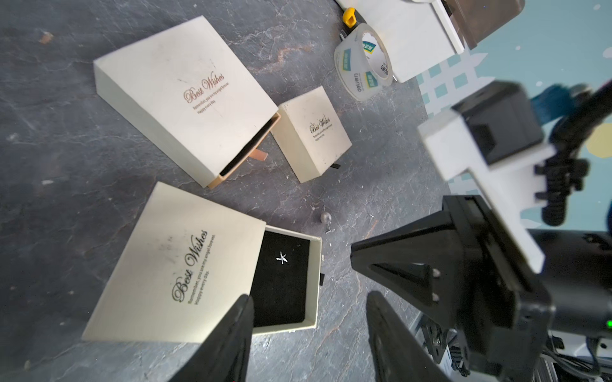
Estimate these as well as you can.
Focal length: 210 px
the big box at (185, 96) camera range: 15.3cm
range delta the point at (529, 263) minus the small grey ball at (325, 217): -14.0cm
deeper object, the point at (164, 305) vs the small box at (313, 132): the small box at (313, 132)
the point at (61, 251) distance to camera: 12.4cm
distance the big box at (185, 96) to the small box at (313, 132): 12.3cm
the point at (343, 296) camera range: 25.9cm
